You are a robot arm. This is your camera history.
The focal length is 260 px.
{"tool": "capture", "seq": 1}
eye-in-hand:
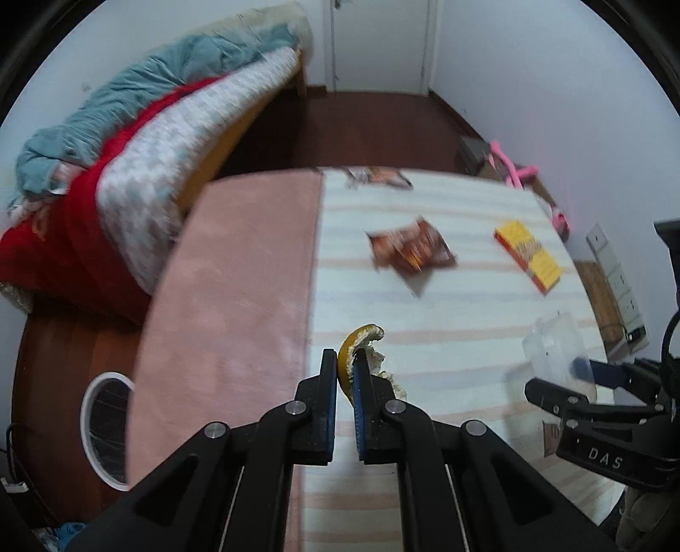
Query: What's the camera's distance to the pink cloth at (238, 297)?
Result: 248 mm
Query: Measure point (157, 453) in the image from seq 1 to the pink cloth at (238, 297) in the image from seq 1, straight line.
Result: 183 mm
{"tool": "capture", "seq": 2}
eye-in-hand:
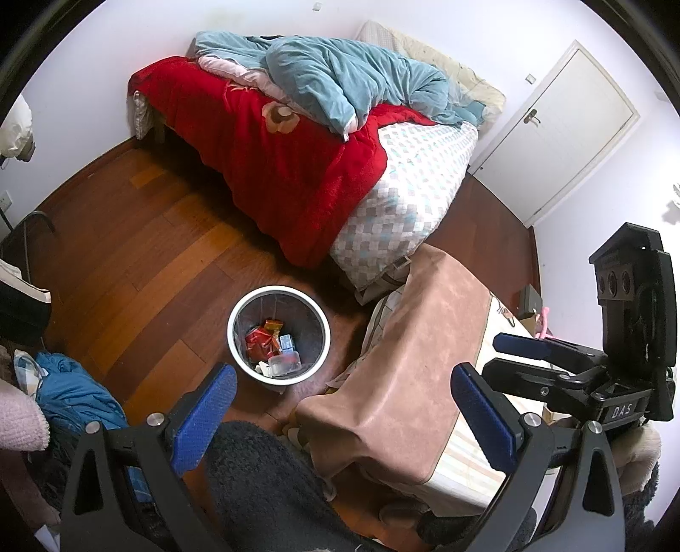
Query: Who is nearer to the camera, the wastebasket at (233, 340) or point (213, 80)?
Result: The wastebasket at (233, 340)
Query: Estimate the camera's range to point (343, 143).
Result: 623 mm
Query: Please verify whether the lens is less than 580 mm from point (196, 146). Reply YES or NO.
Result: NO
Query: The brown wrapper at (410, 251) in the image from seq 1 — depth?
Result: 239 mm
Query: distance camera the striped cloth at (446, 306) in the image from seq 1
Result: 242 mm
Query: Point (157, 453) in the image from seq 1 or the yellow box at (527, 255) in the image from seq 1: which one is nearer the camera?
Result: Point (157, 453) in the image from seq 1
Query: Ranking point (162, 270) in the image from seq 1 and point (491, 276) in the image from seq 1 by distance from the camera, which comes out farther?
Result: Point (162, 270) in the image from seq 1
